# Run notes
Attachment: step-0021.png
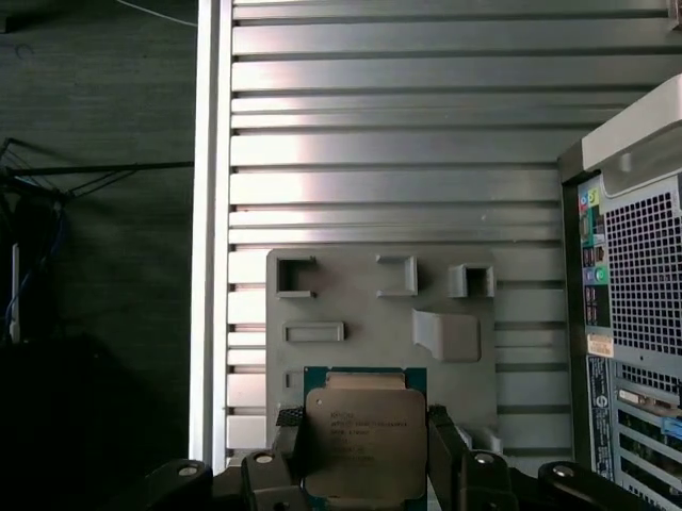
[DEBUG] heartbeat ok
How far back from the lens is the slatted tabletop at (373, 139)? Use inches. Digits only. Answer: 16.9
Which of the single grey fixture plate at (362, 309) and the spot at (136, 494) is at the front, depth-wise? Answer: spot at (136, 494)
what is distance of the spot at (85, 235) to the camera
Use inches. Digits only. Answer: 50.7
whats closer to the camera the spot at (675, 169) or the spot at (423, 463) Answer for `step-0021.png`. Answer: spot at (423, 463)
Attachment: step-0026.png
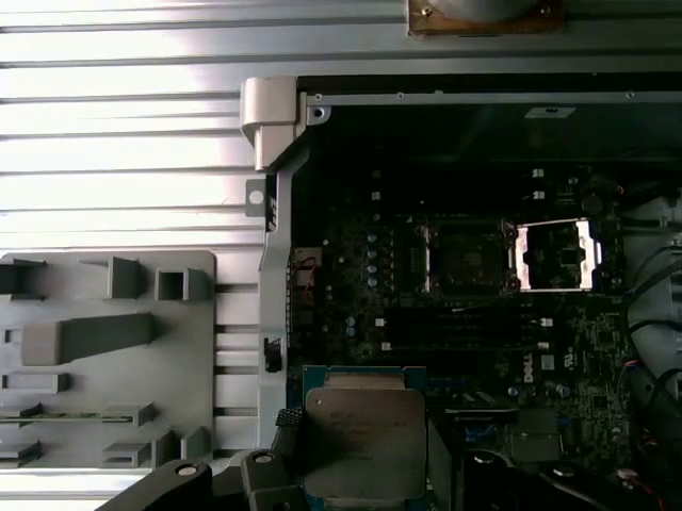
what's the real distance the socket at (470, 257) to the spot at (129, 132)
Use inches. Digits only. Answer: 14.4
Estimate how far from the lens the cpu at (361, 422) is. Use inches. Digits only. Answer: 5.9
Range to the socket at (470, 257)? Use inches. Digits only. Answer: 15.4
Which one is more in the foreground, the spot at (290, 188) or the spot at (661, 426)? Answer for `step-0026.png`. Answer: spot at (290, 188)
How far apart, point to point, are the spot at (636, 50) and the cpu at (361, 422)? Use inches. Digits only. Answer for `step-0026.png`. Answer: 19.3
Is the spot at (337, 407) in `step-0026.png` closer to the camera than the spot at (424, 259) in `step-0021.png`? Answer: yes
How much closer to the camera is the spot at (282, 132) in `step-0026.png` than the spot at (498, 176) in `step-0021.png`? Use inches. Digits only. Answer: 6.5
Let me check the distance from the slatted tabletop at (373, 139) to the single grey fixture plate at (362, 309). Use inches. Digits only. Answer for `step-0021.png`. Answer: 6.7
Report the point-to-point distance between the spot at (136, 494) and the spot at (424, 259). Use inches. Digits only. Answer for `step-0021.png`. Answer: 13.6
